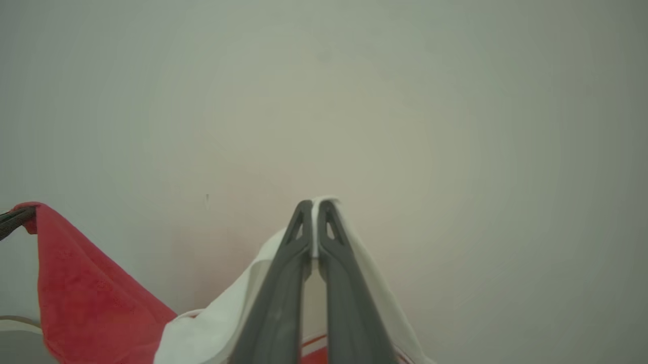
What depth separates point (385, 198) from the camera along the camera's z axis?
0.263 meters

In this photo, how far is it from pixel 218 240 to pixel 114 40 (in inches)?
11.35

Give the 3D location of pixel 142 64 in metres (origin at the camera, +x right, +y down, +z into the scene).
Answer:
(-0.219, -0.142, 0.292)

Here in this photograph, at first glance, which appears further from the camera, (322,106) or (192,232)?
(192,232)

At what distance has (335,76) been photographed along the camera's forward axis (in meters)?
0.272

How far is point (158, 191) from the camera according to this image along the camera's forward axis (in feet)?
1.008

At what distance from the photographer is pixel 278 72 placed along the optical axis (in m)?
0.268

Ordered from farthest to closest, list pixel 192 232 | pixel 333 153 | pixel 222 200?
1. pixel 192 232
2. pixel 222 200
3. pixel 333 153

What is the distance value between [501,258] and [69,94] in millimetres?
548

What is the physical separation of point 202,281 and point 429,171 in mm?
346

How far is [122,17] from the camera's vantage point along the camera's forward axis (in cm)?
30.2

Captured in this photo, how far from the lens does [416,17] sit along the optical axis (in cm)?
26.8

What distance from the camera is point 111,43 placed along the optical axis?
30.2 centimetres

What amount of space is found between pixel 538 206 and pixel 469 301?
0.462 feet

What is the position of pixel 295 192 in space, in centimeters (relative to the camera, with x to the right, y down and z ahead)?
(-3.0, 1.2, 27.4)

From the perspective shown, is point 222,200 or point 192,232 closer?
point 222,200

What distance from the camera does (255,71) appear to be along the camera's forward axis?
0.883 ft
